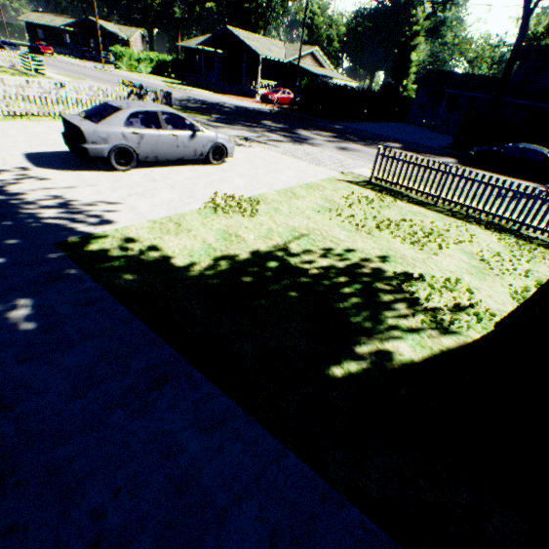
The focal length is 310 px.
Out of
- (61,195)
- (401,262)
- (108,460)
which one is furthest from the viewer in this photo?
(61,195)

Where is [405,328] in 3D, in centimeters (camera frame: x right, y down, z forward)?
(197, 80, 460)

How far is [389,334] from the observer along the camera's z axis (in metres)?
4.42

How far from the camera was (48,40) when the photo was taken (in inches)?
2631

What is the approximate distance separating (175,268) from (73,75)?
3584 cm

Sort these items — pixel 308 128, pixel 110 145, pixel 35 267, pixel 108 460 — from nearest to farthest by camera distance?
pixel 108 460 → pixel 35 267 → pixel 110 145 → pixel 308 128

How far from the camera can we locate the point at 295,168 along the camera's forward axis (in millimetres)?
12008

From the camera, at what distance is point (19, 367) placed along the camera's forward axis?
10.9 ft

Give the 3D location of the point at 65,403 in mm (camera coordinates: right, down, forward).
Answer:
(-1966, 1218, 3058)

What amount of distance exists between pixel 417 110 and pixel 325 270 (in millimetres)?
44741

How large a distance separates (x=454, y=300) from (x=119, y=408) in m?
5.28

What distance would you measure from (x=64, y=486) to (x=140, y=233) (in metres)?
4.40

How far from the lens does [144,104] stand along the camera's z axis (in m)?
9.07

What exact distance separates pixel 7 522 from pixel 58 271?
332 centimetres

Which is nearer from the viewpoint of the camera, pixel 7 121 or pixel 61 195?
pixel 61 195

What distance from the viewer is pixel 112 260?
5.17 metres

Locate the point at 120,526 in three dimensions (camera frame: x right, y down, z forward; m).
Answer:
(-1.11, 1.82, 2.31)

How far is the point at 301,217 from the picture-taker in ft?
25.5

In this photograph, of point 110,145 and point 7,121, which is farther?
point 7,121

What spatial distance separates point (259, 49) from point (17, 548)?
44122 mm

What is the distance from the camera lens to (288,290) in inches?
200

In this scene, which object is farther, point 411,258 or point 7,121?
point 7,121

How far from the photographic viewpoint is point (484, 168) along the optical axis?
18.6m
